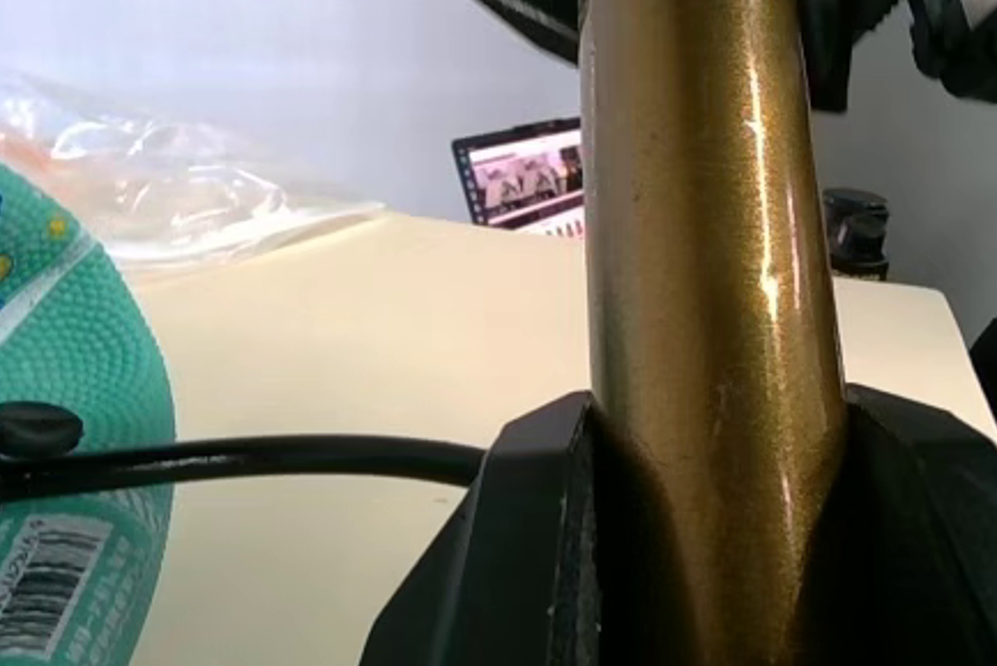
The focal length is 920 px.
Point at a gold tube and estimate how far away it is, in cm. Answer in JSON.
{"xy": [714, 356], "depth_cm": 8.2}
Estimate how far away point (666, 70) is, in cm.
9.3
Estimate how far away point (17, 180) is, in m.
0.18
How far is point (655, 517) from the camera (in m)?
0.08
